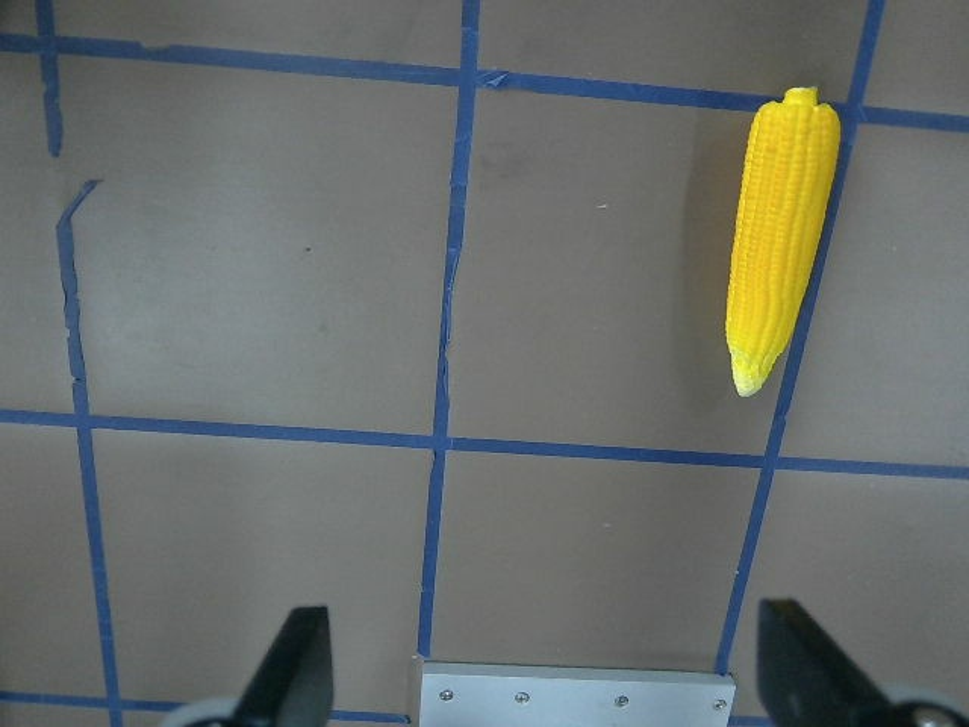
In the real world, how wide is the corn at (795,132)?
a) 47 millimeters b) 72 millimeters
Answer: a
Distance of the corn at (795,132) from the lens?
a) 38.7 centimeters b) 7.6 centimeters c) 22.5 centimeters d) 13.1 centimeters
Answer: a
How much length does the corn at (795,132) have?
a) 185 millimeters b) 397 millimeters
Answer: a
